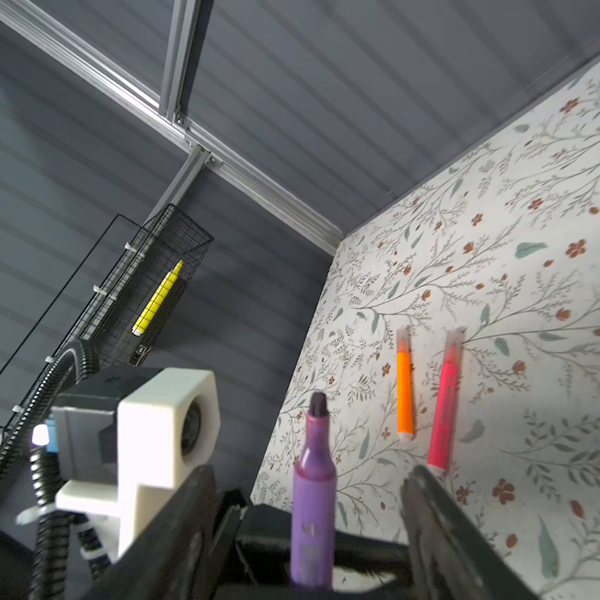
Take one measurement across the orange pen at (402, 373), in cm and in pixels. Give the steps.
Physical size ≈ 13.3 cm
Endpoints: (400, 328), (406, 441)
Size in the image = √((406 − 400)² + (441 − 328)²) = 113 px
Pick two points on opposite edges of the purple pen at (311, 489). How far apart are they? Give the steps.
Physical size ≈ 1.4 cm
Endpoints: (293, 489), (335, 491)
Size in the image = √((335 − 293)² + (491 − 489)²) = 42 px
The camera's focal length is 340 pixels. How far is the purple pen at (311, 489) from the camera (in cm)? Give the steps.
Distance = focal length × physical size ÷ size in the image = 340 × 1.4 ÷ 42 = 11.3 cm
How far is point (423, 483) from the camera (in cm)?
8.3
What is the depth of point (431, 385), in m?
0.36
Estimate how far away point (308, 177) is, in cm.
75.2
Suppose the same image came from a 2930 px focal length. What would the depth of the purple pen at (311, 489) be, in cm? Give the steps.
Distance = focal length × physical size ÷ size in the image = 2930 × 1.4 ÷ 42 = 97.7 cm
